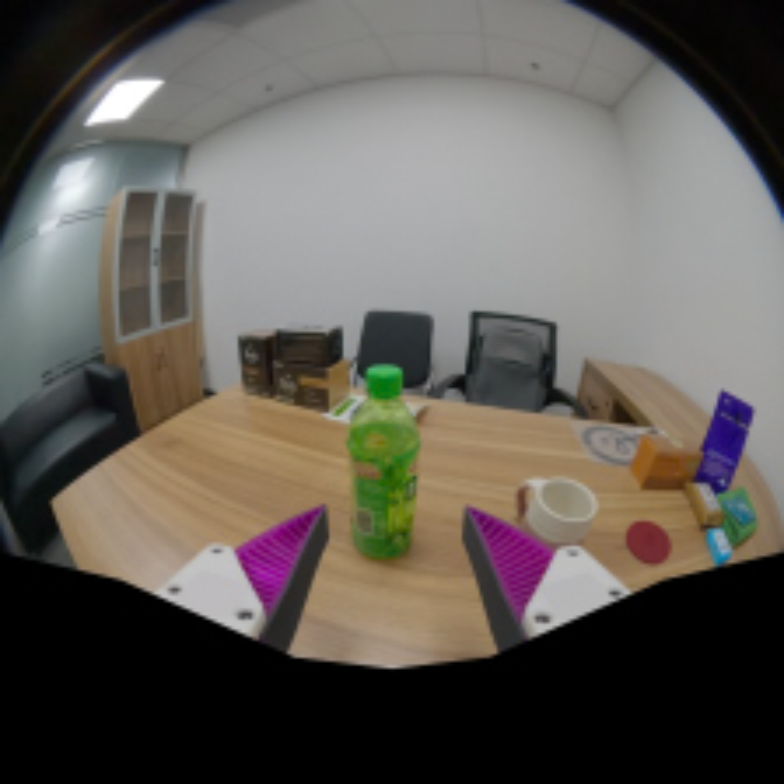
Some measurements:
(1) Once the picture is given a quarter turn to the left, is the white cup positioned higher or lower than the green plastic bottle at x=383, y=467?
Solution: higher
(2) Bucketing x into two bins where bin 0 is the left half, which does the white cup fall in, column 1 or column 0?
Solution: column 1
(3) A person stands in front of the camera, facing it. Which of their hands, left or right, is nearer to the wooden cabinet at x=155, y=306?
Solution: right
